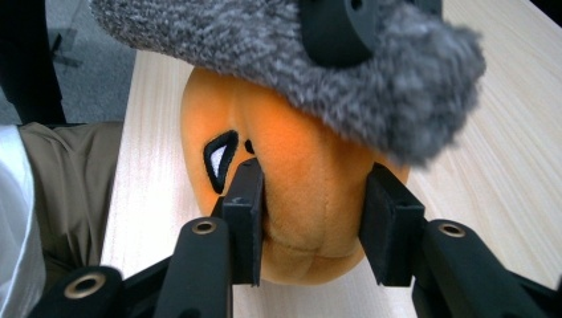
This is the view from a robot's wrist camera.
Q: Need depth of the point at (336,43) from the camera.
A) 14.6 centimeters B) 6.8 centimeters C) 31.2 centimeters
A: B
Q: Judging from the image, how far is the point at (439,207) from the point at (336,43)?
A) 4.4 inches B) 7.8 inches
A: B
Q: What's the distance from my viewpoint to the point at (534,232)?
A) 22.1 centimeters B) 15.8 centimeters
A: A
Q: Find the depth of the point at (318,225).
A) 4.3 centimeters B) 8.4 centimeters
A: B
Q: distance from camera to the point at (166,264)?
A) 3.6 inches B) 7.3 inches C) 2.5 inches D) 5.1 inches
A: C
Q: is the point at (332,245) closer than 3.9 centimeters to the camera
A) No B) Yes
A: A
